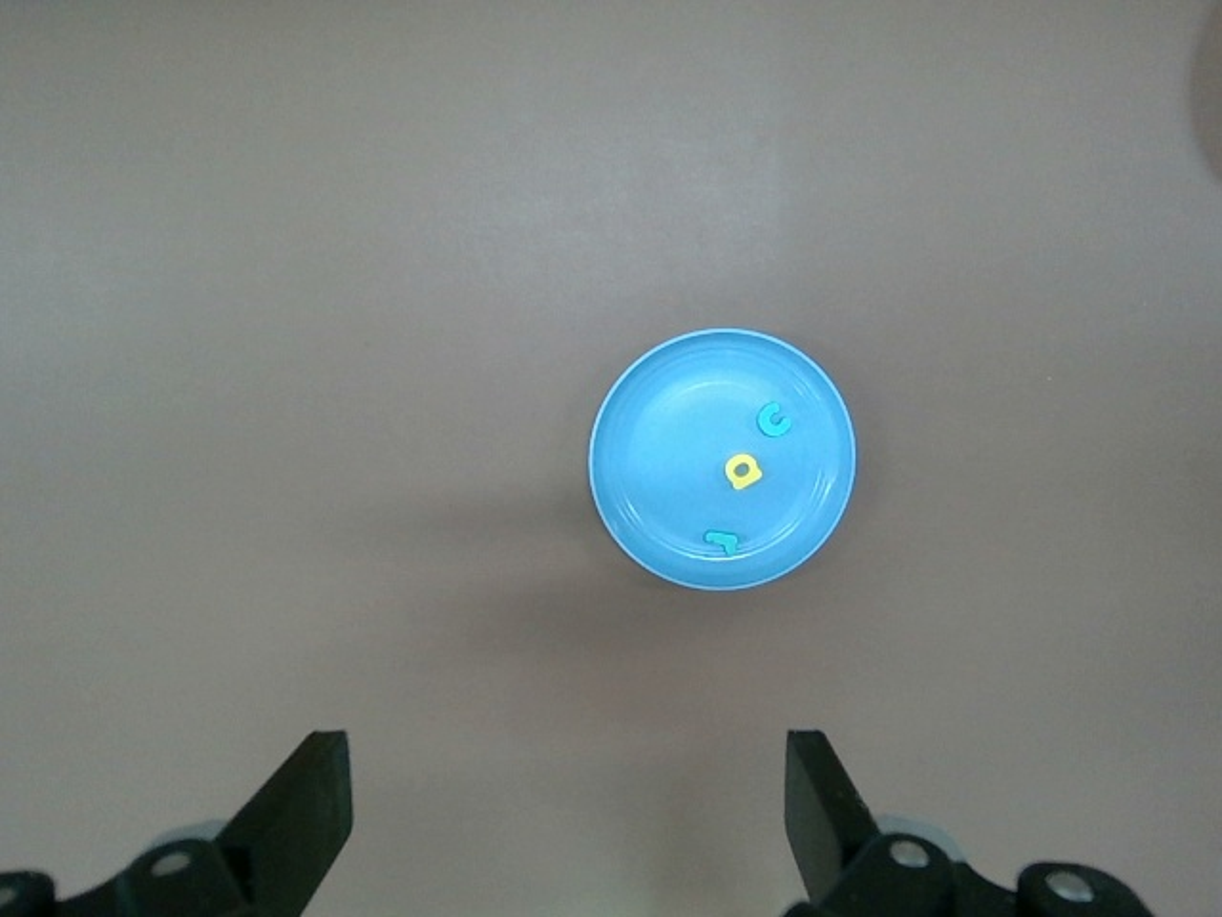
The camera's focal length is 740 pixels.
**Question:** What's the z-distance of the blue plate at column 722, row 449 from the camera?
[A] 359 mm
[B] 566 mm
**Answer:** [B]

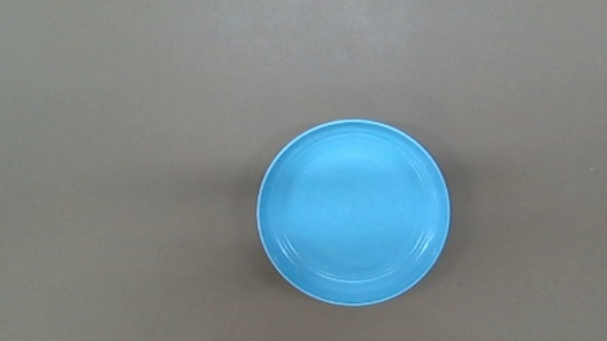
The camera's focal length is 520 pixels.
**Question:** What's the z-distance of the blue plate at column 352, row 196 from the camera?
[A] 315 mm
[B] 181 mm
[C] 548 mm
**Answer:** [C]

